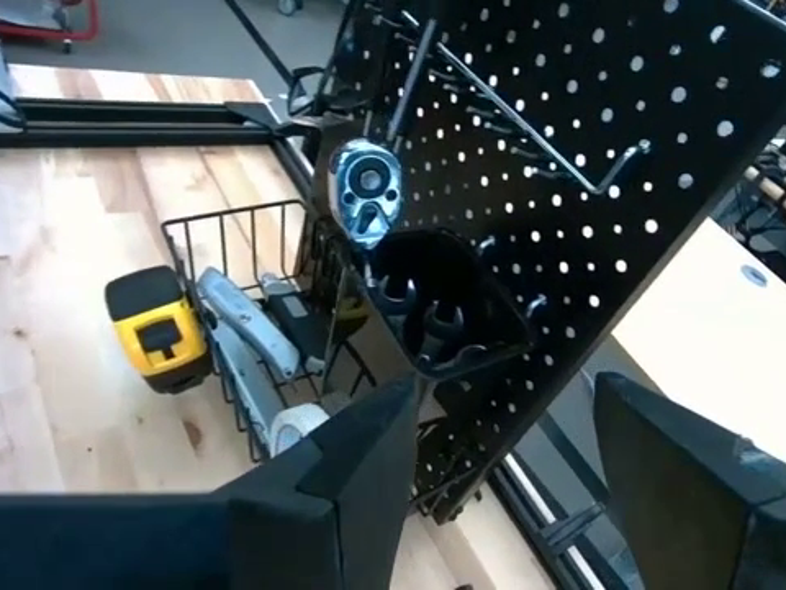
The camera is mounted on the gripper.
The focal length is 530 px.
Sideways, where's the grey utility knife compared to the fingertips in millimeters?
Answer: Should be 185 mm to the left.
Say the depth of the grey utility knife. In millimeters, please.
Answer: About 466 mm from the camera.
